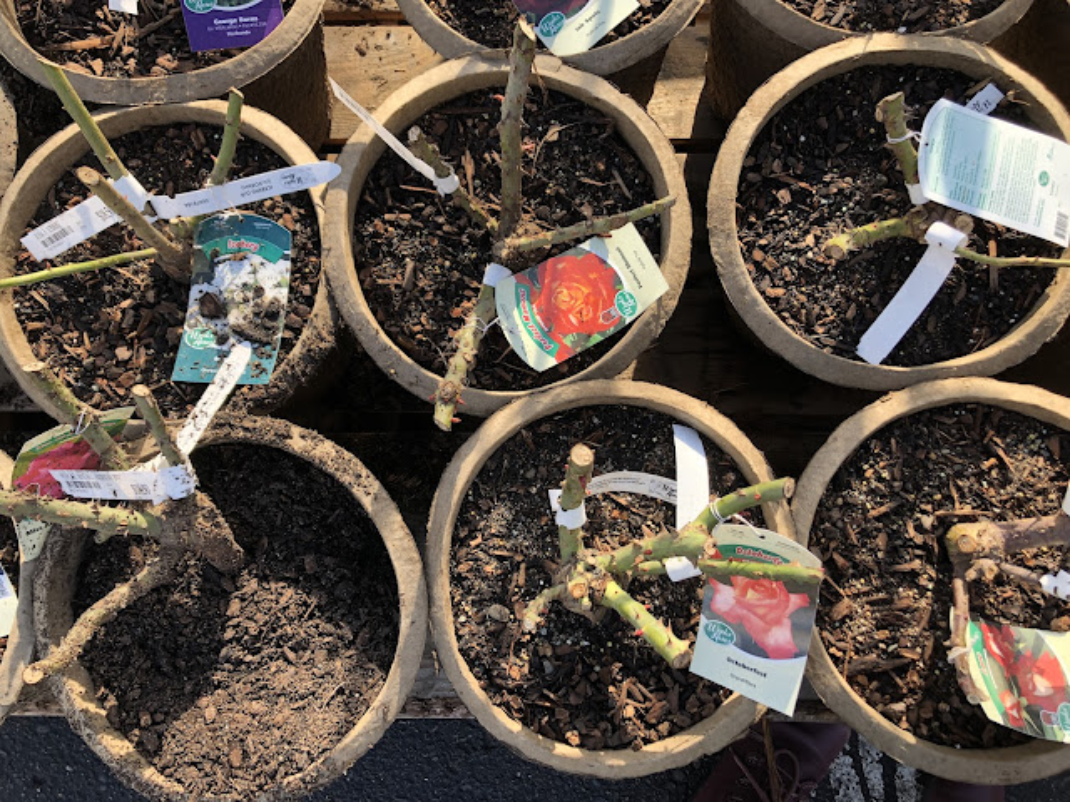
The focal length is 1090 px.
Estimate the white plastic plant tag located at (758, 620)'s real width, not how big it looks in the image.
[1] 27 mm [2] 69 mm [3] 43 mm
2
Which of the thorny stem located at (514, 126) or the terracotta pot located at (440, 575) is the shorter distance from the camera?
[1] the terracotta pot [2] the thorny stem
2
Is the terracotta pot located at (440, 575) small enough across to fit a 500 mm opening?
[1] Yes [2] No
1
How far back from the lens is the white plastic plant tag located at (758, 620)?
[1] 663 mm [2] 1094 mm [3] 1805 mm
1
